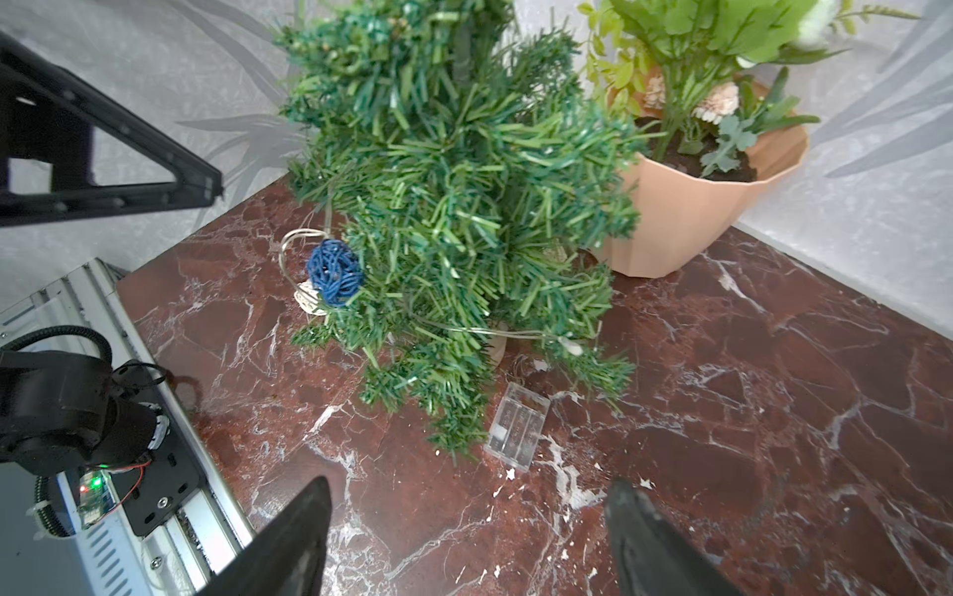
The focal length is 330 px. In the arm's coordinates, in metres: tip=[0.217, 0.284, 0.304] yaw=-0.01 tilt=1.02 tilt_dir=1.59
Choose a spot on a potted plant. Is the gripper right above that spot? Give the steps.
Potted plant: pixel (729, 143)
Going straight down, the gripper lands at: (479, 516)
Gap right in the image ≈ 0.275 m
Gap up in the image ≈ 0.320 m
Image right, in the arm's axes = (cos(yaw), sin(yaw)) = (cos(-0.01), sin(-0.01)) = (1.000, -0.010)
Image up, in the arm's axes = (-sin(yaw), cos(yaw)) = (0.010, 1.000)
Move = gap right · image right + gap up · image up = 0.275 · (1.000, -0.010) + 0.320 · (0.010, 1.000) = (0.278, 0.317) m
Target = tip + move = (0.217, 0.284) + (0.278, 0.317) = (0.495, 0.601) m
Distance to move = √(0.278² + 0.317²) = 0.422 m
Lined up (within 0.02 m)? 0.422 ≥ 0.02, so no
